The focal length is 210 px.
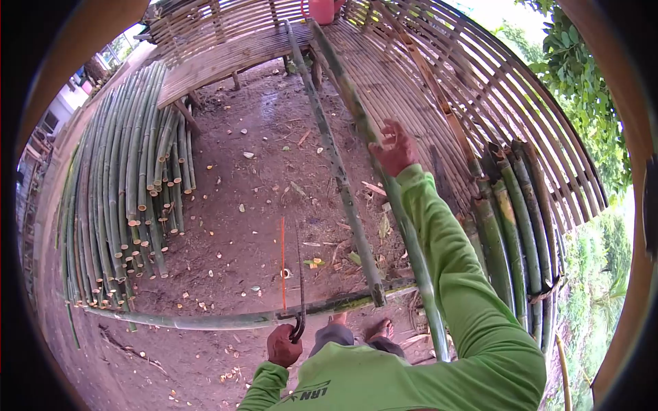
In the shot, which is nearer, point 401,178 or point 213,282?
point 401,178

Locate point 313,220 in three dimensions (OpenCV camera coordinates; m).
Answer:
(-0.135, 0.092, 1.342)

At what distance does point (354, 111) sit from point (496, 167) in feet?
1.848

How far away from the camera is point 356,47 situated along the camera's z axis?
1.122 metres

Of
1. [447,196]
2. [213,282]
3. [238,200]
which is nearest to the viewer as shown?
[447,196]

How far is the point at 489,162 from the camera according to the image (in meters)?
0.611

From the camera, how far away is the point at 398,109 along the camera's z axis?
0.956 metres

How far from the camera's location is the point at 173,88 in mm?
1022

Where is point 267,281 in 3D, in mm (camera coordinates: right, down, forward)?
(-415, 463, 1198)

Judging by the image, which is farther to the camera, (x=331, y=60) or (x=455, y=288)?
(x=331, y=60)

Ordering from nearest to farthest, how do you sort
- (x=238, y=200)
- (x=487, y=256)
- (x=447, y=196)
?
(x=487, y=256)
(x=447, y=196)
(x=238, y=200)

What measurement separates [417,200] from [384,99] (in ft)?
2.710

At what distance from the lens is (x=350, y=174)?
1.448 metres

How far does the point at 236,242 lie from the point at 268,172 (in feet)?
1.777

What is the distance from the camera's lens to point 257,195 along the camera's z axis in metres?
1.371

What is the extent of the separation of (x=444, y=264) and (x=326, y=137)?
0.663 meters

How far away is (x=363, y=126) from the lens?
65.6cm

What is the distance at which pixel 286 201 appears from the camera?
1.377 metres

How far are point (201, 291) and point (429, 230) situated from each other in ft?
4.512

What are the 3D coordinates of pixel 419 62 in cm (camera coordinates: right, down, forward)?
(43.6, -74.1, 84.1)

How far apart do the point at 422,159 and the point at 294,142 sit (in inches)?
39.40

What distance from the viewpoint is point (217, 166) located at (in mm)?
1429

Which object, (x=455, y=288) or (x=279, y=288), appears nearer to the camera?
(x=455, y=288)
